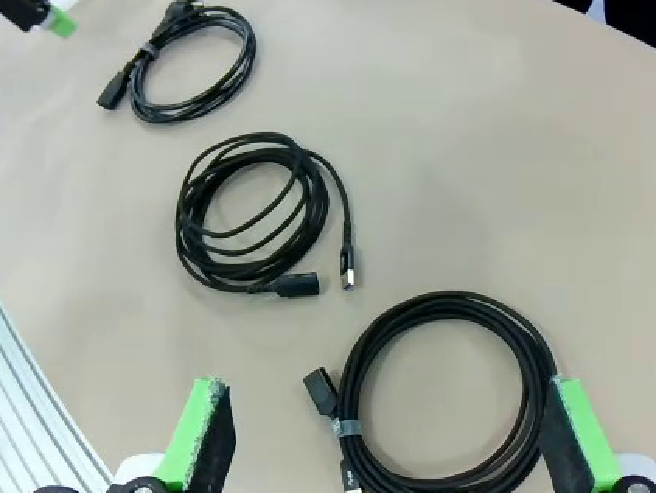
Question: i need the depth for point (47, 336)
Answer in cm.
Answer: About 48.8 cm.

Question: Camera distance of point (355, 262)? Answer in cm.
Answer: 43.6 cm or so.

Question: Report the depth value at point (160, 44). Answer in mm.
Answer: I'd estimate 612 mm.

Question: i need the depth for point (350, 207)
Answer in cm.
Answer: It's 45.9 cm away.

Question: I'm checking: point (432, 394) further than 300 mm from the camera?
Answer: yes

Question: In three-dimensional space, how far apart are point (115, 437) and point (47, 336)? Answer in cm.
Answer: Somewhere around 13.3 cm.

